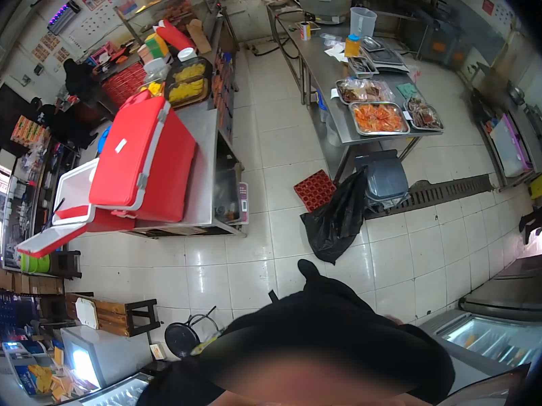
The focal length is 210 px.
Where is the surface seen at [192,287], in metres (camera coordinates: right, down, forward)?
(-0.681, 0.747, 1.645)

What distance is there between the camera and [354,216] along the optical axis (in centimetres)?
130.7

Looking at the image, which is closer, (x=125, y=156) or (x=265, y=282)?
(x=125, y=156)

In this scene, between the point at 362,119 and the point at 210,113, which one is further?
the point at 210,113

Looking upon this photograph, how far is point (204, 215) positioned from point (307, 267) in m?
0.942

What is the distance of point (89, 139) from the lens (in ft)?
7.309

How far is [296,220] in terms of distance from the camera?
1689mm

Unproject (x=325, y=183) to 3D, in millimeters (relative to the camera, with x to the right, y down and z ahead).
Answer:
(434, -153, 1623)

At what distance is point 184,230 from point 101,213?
2.701ft

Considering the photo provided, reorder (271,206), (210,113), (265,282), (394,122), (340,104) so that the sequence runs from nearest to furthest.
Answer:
(394,122) < (340,104) < (210,113) < (265,282) < (271,206)

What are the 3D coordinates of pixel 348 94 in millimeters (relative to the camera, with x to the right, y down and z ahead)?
(413, -569, 939)

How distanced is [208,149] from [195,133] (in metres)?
0.158

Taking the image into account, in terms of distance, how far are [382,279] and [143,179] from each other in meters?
1.722

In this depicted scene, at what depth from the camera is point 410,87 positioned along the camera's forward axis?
0.930 meters

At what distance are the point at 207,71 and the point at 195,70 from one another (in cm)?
11.5

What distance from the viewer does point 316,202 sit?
1594 mm

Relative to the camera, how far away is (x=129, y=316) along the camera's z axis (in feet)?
4.117

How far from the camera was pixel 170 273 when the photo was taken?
1.687m

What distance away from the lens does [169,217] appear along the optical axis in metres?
0.906

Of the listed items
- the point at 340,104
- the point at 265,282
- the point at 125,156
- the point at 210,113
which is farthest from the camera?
the point at 265,282

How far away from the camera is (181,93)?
1147 millimetres

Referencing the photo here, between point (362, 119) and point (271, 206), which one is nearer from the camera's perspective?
point (362, 119)

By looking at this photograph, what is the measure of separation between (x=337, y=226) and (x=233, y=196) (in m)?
0.752
